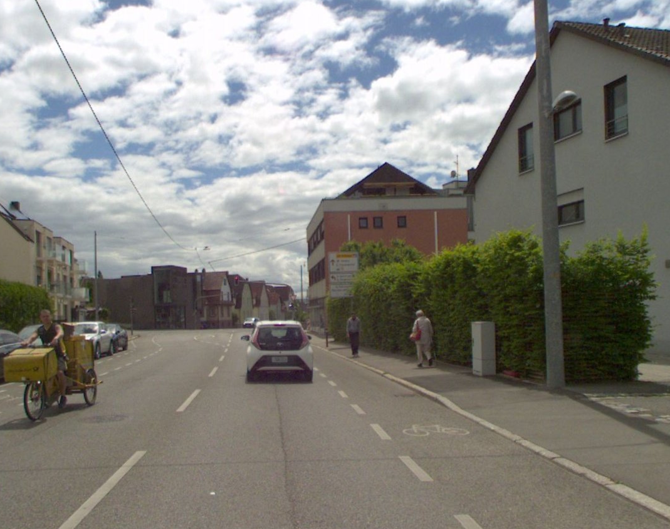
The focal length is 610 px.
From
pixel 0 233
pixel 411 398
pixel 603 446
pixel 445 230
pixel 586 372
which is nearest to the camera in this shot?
pixel 603 446

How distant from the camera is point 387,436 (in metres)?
7.74

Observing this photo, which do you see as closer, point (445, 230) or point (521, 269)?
point (521, 269)

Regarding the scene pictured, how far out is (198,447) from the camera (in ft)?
22.9

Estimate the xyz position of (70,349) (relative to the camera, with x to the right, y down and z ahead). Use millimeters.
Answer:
(-4783, 1505, 10408)

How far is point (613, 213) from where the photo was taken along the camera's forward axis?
1940cm

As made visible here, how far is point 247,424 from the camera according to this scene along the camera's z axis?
27.9ft

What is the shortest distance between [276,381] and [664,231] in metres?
11.4

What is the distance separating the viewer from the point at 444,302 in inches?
669

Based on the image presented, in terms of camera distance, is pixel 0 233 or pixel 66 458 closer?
pixel 66 458

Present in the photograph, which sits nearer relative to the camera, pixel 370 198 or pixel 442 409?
pixel 442 409

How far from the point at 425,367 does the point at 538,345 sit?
496cm

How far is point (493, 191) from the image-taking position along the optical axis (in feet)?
83.7

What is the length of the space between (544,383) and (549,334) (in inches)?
38.0

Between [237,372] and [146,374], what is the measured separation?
2.63m

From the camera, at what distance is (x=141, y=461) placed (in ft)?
21.1

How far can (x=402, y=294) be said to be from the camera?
20.8 metres

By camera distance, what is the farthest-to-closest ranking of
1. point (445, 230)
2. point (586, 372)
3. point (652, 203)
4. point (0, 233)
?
1. point (445, 230)
2. point (0, 233)
3. point (652, 203)
4. point (586, 372)

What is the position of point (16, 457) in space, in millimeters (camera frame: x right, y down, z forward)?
(-3740, 2226, 6611)

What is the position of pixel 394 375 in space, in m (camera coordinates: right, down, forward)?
(1.41, 2.77, 15.18)

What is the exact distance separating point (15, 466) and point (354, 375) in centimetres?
1059

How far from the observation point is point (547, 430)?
8.01m

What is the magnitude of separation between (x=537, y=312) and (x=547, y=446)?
5425 mm
